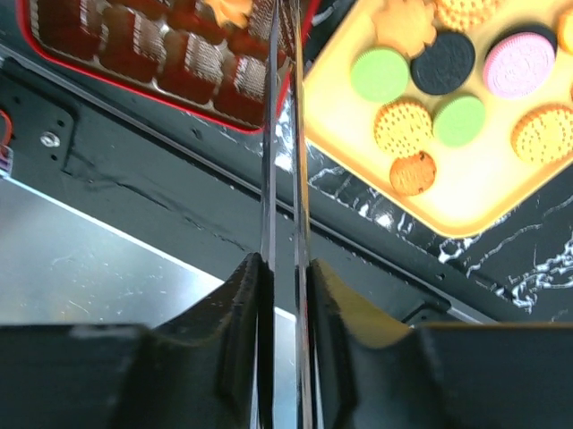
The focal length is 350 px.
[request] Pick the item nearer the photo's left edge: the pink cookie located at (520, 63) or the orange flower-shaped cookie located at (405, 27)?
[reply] the orange flower-shaped cookie
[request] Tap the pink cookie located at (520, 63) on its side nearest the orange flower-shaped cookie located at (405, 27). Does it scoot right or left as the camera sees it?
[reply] right
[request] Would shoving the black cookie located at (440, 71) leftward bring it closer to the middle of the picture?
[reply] yes
